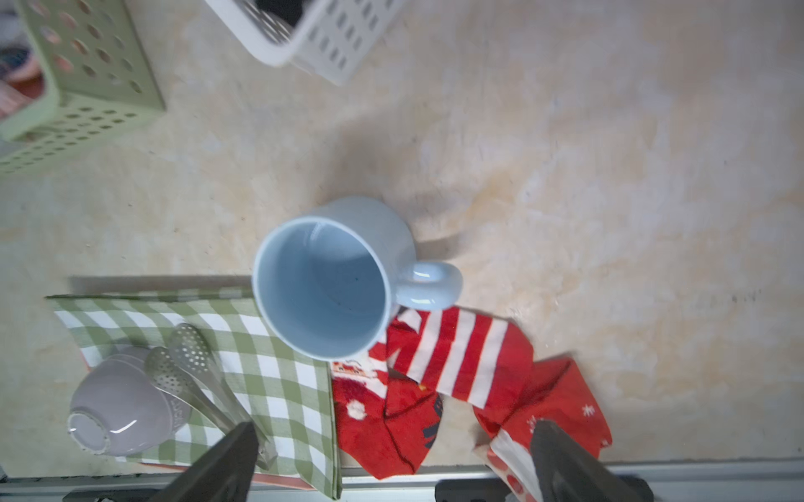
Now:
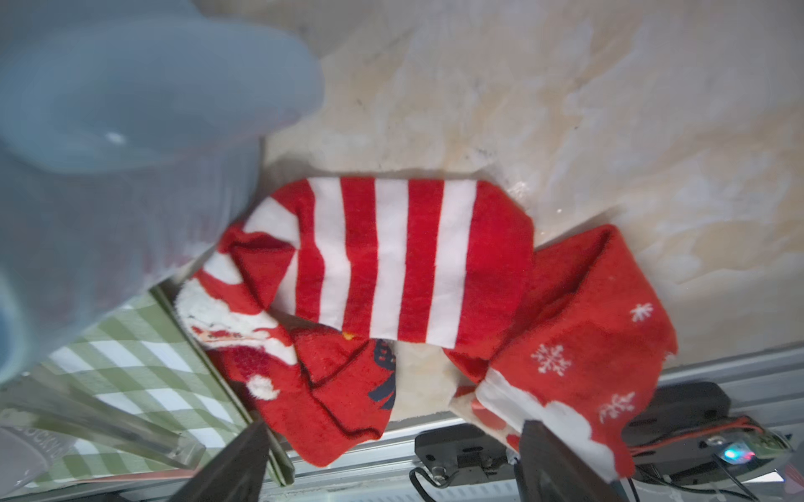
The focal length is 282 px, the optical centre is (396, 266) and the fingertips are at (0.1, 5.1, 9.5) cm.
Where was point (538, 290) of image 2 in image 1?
[533, 384]
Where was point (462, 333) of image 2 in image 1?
[489, 400]
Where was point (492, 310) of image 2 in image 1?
[507, 390]
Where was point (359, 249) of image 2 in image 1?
[443, 340]
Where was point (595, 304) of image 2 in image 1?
[562, 399]
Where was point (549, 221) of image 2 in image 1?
[541, 349]
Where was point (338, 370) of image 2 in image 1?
[408, 409]
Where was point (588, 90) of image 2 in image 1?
[561, 298]
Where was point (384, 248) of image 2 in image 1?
[456, 343]
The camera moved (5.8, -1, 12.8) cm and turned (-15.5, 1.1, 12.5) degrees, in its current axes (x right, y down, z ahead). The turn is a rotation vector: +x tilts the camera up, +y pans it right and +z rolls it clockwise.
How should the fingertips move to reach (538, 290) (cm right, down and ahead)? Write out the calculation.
In image 1: (533, 384)
Lens distortion: small, but non-square pixels can throw off triangulation
Depth by eye ≈ 13.3 cm
Right of the camera = (x − centre x) × depth ÷ focal length = (538 − 396) × 13.3 ÷ 282 = 6.7 cm
Down from the camera = (y − centre y) × depth ÷ focal length = (290 − 266) × 13.3 ÷ 282 = 1.1 cm
From the fingertips = (right, down, depth) − fingertips = (6.7, 1.1, 13.3) − (0.1, 5.1, 9.5) = (6.6, -4.0, 3.8) cm
Between the fingers? no
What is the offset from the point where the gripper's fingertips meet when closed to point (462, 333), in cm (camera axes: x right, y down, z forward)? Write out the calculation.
In image 1: (489, 400)
Lens distortion: small, but non-square pixels can throw off triangulation
Depth by eye ≈ 13.9 cm
Right of the camera ≈ 3.2 cm
Down from the camera ≈ 3.1 cm
From the fingertips = (right, down, depth) − fingertips = (3.2, 3.1, 13.9) − (0.1, 5.1, 9.5) = (3.1, -2.0, 4.4) cm
Between the fingers? no
